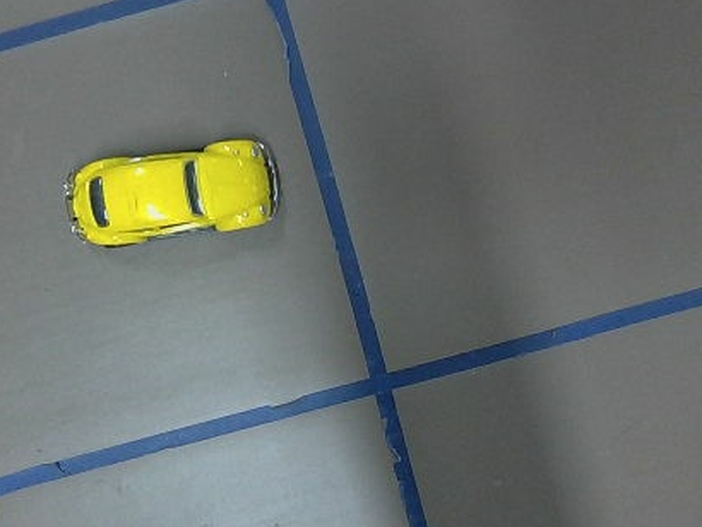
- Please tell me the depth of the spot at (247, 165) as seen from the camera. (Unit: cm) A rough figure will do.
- 39 cm from the camera.
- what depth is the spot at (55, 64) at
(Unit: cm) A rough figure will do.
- The depth is 40 cm.
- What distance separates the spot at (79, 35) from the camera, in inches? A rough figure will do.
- I'd say 16 in.
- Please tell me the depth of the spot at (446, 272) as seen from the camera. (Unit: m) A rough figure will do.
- The camera is 0.41 m from the spot at (446, 272).
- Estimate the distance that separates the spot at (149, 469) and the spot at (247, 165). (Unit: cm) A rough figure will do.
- ~17 cm
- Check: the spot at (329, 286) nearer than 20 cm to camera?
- no
